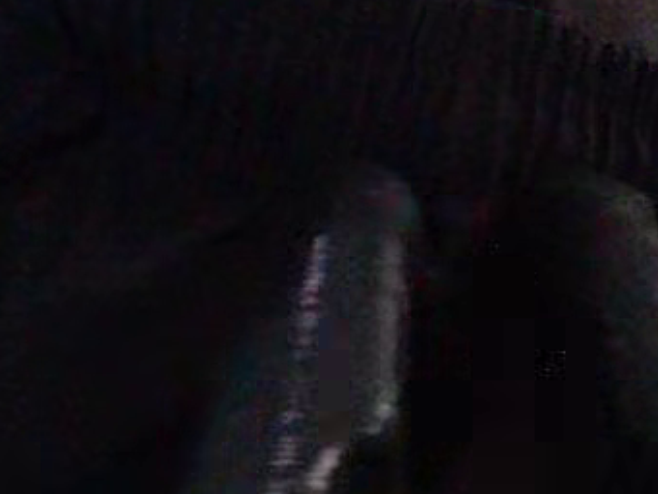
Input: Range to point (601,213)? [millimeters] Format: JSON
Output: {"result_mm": 81}
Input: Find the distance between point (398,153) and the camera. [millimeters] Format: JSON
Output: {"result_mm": 96}
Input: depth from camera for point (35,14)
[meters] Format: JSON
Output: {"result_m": 0.124}
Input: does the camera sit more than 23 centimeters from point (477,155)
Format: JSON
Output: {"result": false}
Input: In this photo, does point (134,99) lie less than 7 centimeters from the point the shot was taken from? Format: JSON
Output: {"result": false}
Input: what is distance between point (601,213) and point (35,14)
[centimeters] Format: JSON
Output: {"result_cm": 9.2}
